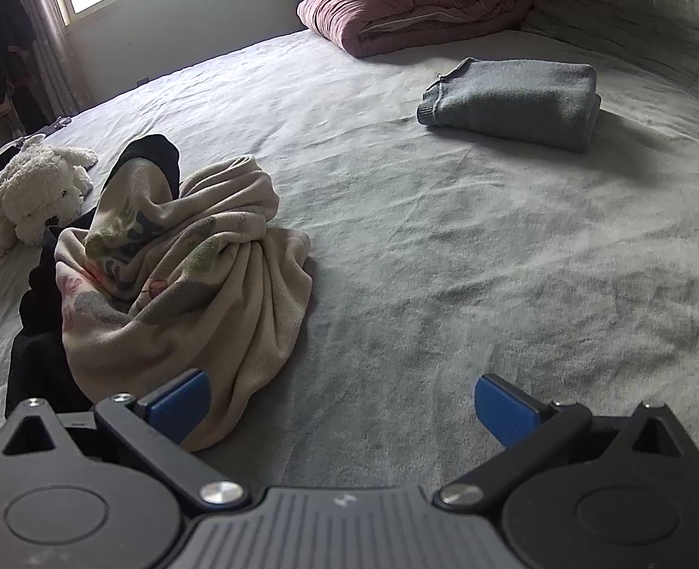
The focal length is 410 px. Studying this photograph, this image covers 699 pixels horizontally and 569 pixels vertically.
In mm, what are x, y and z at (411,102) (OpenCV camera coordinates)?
(86, -247, 519)

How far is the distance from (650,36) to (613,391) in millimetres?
690

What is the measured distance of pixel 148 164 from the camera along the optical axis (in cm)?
28.2

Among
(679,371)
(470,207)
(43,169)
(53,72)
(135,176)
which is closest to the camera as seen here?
(679,371)

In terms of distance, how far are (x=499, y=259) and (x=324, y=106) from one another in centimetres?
40.8

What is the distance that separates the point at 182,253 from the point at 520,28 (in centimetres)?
95.2

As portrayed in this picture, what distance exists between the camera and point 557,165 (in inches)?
14.05

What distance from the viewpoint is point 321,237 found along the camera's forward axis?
0.339 meters

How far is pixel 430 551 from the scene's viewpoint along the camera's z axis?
45 mm

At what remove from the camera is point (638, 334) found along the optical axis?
0.680 ft

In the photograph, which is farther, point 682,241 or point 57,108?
point 57,108

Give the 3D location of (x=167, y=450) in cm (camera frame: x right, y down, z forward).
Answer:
(-3.4, 3.1, 6.7)

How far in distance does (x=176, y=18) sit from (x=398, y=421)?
8.506 feet

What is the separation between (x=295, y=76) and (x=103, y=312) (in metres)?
0.700

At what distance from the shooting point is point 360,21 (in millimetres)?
746

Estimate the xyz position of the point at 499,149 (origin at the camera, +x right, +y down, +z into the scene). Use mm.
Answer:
(158, -141, 395)

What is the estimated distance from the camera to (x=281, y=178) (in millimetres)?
427

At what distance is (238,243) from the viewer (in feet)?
0.883

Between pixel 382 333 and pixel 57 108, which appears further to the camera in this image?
pixel 57 108

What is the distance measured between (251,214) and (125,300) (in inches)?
4.38

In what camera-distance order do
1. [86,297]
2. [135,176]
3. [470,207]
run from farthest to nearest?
[470,207] > [135,176] > [86,297]

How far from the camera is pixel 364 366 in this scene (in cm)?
23.4

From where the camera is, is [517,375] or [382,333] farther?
[382,333]
